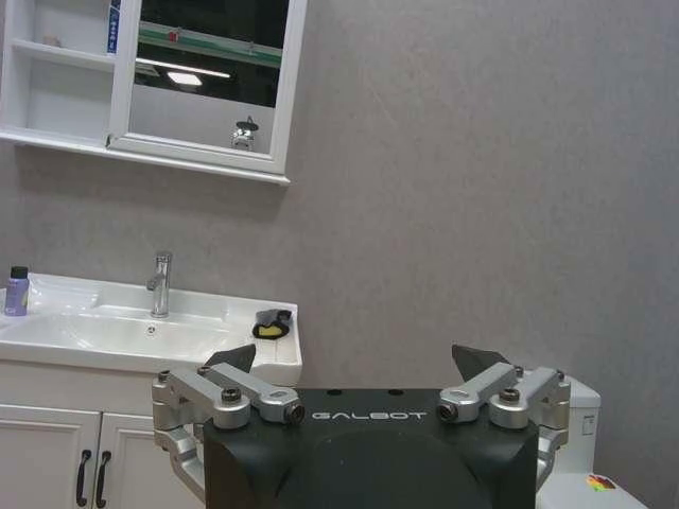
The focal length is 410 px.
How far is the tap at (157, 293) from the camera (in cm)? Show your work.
Actual size ≈ 19.4 cm
Edge pixels: (156, 317), (160, 252)
Size in the image = √((160 - 156)² + (317 - 252)²) = 65 px
Distance from the camera = focal length × actual size / size in the image = 410 × 19.4 / 65 = 122.4 cm
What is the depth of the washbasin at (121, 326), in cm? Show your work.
Actual size ≈ 68.6 cm
Edge pixels: (21, 317), (298, 344)
Size in the image = √((298 - 21)² + (344 - 317)²) = 278 px
Distance from the camera = focal length × actual size / size in the image = 410 × 68.6 / 278 = 101.2 cm
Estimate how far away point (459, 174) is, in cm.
132.5
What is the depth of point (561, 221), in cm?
138.3
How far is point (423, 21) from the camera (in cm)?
125.2
